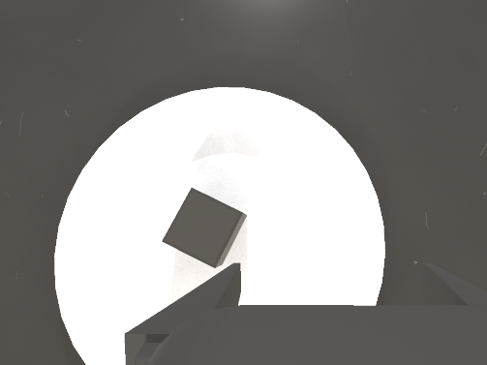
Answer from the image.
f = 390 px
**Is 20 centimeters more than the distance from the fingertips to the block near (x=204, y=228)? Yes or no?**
Yes

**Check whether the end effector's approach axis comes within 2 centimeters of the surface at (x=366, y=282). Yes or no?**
No

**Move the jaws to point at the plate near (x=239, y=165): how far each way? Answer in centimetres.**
5.0 centimeters left, 2.3 centimeters up

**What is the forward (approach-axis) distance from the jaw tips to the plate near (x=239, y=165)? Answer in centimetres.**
Roughly 10.4 centimeters

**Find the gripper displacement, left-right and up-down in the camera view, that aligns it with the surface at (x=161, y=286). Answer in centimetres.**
9.1 centimeters left, 4.3 centimeters down

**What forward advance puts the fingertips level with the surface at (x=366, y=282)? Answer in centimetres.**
Roughly 7.6 centimeters

